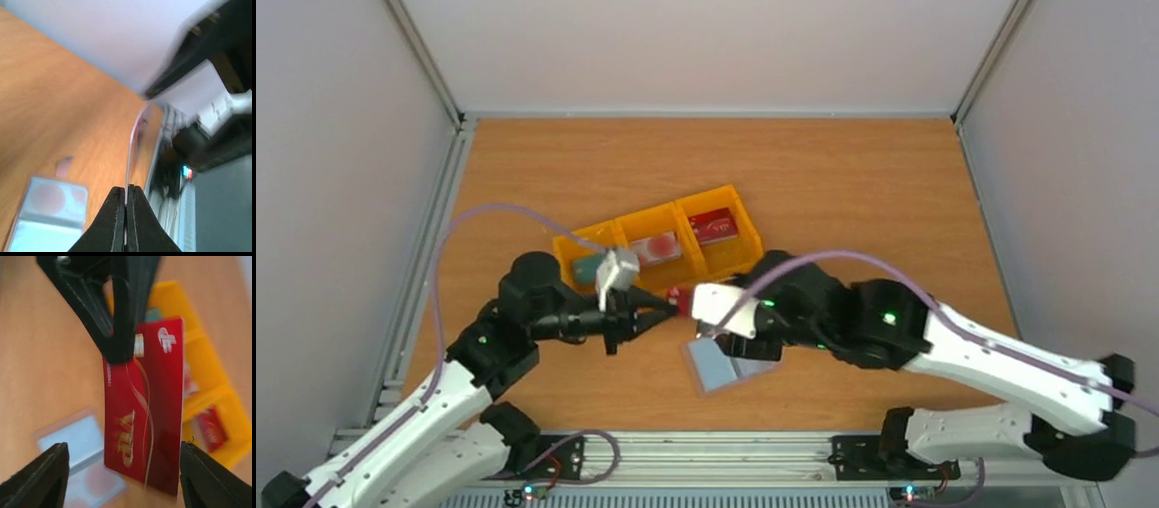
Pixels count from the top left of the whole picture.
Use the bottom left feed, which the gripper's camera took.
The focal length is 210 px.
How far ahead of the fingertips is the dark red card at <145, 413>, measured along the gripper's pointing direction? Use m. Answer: The dark red card at <145, 413> is 0.020 m ahead.
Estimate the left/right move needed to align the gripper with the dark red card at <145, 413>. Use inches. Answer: Should be 0.4 in right.
